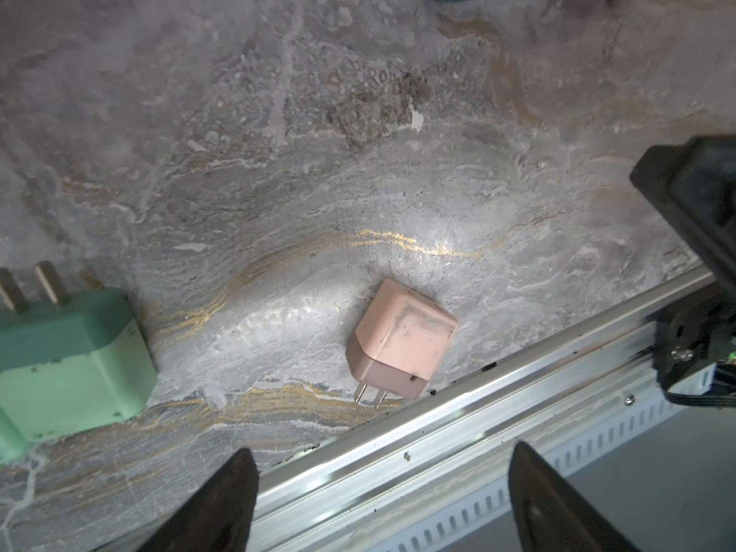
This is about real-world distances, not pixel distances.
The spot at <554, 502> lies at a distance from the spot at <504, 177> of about 13.4 centimeters.
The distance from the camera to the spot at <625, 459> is 26.9 centimeters.
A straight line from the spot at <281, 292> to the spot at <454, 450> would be 16.2 centimeters long.
